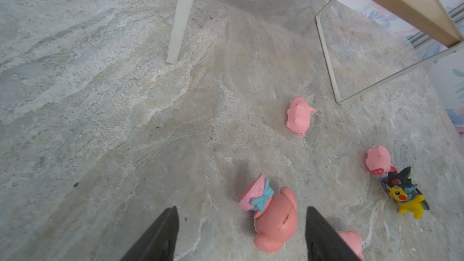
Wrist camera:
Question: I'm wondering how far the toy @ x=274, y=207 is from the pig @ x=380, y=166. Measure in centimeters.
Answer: Roughly 20.0 cm.

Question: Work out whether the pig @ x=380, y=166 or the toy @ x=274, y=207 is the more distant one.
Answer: That's the pig.

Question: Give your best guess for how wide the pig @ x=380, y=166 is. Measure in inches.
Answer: Looks like 1.5 in.

